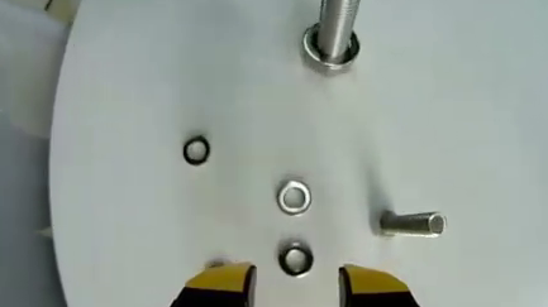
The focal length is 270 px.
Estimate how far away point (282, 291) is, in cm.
13.5
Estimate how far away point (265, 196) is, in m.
0.149
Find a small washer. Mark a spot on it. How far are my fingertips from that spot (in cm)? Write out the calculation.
Where the fingertips would meet: pixel (293, 274), depth ≈ 12.5 cm
Small washer: pixel (294, 188), depth ≈ 14.9 cm
Forward = object depth − fingertip depth = 14.9 − 12.5 = 2.4 cm
Right of the fingertips ≈ 0.1 cm
Down from the fingertips ≈ -4.1 cm
Straight-line distance = √(forward² + right² + down²) = √(2.4² + 0.1² + (-4.1)²) = 4.8 cm
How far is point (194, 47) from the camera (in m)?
0.177
